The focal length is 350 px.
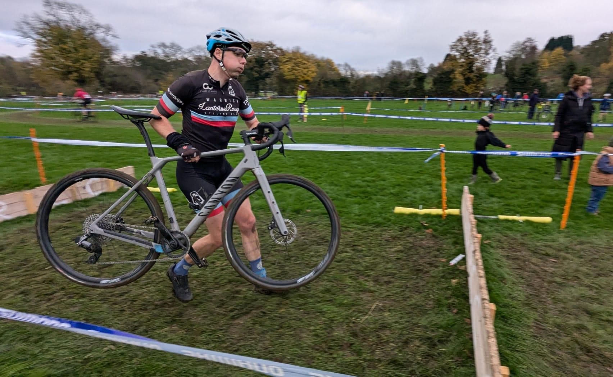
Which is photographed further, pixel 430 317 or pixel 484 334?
pixel 430 317

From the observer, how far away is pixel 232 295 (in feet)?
10.9

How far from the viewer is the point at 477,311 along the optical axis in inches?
103

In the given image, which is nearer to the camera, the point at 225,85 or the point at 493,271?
the point at 225,85

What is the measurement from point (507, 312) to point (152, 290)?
3.22m

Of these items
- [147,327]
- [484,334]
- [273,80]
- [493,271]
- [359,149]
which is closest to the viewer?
[484,334]

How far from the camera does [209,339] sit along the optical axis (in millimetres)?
2688

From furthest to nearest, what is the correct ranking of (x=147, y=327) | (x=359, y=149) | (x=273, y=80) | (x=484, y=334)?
(x=273, y=80) → (x=359, y=149) → (x=147, y=327) → (x=484, y=334)

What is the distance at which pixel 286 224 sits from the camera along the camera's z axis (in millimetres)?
3123

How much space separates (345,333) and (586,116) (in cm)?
693

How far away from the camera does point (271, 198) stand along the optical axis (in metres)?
3.02

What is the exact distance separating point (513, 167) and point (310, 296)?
737cm

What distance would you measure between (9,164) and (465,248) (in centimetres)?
991

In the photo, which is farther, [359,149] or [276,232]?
[359,149]

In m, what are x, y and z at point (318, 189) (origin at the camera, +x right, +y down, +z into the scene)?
(0.10, 0.01, 2.99)

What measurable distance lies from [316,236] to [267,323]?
178cm

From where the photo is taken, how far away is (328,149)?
5828 mm

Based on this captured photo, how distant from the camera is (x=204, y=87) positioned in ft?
9.24

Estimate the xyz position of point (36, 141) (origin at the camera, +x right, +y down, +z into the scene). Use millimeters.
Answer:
(-4901, -852, 6438)

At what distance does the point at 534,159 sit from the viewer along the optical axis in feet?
30.9

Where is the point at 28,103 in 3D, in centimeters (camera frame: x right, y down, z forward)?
(-2543, -778, 3241)

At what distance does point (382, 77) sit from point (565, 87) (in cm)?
2216

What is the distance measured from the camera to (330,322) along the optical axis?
114 inches
